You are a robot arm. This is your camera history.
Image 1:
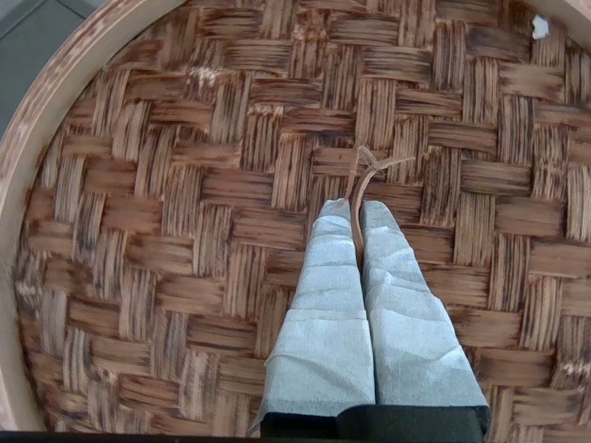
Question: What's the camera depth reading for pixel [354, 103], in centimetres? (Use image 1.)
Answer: About 16.8cm.

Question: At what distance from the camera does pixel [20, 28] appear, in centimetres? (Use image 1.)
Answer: About 57.4cm.

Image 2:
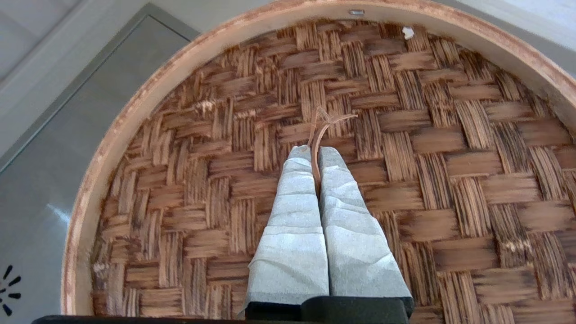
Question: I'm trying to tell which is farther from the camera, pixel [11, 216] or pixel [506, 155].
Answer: Pixel [11, 216].

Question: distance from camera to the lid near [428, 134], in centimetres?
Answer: About 16.9cm.

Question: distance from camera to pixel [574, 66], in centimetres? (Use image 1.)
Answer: About 15.0cm.

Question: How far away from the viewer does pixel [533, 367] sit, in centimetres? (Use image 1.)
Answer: About 14.5cm.

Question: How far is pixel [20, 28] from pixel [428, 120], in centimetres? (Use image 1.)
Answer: About 63.6cm.

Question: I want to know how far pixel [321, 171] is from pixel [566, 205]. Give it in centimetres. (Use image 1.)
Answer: About 9.9cm.

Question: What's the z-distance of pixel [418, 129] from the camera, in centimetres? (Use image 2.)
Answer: About 17.0cm.

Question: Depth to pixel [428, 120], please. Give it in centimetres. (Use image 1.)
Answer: About 16.4cm.

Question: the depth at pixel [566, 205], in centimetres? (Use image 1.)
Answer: About 15.2cm.

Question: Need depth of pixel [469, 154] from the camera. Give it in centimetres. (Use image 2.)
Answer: About 16.2cm.

